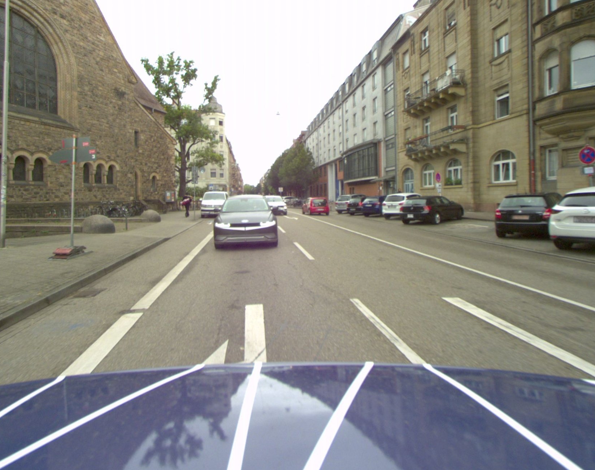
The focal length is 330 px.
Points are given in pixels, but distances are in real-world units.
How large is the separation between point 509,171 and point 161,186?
1040 inches

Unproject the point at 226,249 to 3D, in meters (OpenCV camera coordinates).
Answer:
(-2.33, 0.44, 10.33)

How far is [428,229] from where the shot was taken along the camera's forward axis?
54.1ft

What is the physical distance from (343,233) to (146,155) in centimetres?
2023

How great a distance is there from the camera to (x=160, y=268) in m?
7.77

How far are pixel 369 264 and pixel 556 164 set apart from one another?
576 inches

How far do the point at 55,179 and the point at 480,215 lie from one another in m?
26.0

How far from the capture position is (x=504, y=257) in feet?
32.4

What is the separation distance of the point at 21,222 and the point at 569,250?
823 inches

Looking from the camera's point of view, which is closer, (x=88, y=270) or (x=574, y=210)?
(x=88, y=270)

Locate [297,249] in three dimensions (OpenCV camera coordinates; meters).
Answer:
(-0.09, 0.42, 10.03)

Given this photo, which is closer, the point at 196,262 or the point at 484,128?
the point at 196,262

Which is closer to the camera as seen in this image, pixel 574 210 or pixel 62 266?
pixel 62 266

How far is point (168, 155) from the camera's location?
29.5m

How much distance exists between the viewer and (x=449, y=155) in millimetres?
24082

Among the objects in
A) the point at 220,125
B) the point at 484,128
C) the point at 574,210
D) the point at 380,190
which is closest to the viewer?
the point at 574,210

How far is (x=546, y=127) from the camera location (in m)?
16.1

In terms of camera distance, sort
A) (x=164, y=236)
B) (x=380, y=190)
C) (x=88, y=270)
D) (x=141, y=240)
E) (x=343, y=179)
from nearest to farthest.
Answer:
(x=88, y=270) < (x=141, y=240) < (x=164, y=236) < (x=380, y=190) < (x=343, y=179)

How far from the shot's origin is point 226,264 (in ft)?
26.5

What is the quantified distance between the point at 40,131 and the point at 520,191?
27.0 meters

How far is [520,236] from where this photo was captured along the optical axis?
11.6 meters

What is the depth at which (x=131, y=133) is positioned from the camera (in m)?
23.6

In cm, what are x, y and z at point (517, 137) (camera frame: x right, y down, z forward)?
(1165, -534, 1881)
